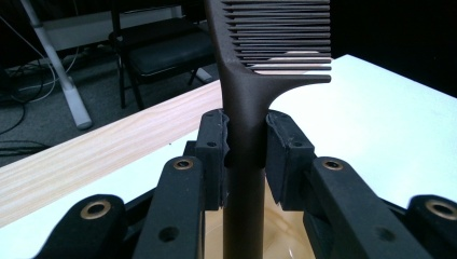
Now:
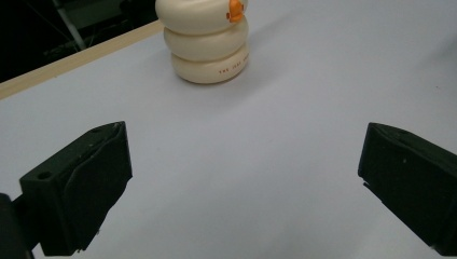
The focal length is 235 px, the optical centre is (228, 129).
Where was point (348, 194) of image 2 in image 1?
out of view
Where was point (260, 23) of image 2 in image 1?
hidden
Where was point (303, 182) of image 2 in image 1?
out of view
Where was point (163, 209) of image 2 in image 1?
out of view
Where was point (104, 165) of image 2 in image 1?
on the gripper
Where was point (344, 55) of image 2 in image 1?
out of view
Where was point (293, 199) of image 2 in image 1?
out of view
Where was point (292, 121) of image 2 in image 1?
out of view
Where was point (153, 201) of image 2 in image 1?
out of view
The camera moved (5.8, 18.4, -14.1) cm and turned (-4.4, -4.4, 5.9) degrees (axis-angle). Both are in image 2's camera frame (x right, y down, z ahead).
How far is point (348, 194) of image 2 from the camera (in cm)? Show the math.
Match in image 1: out of view, so can't triangulate
Depth by eye ≈ 18.6 cm
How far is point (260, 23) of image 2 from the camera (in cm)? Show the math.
Match in image 1: hidden, so can't triangulate
Depth by eye ≈ 39.7 cm
